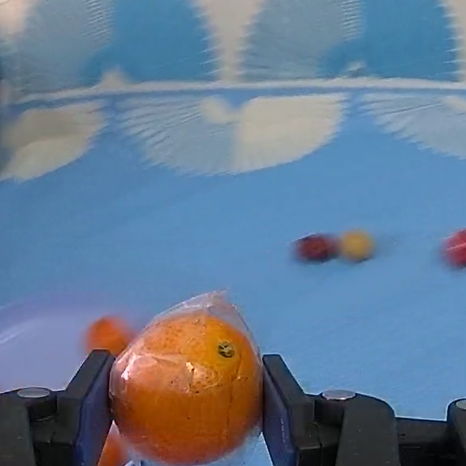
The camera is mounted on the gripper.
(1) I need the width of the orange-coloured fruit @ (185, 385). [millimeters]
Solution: about 31 mm
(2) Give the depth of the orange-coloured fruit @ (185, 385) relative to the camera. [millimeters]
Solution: about 117 mm
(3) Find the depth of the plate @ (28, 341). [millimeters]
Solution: about 472 mm
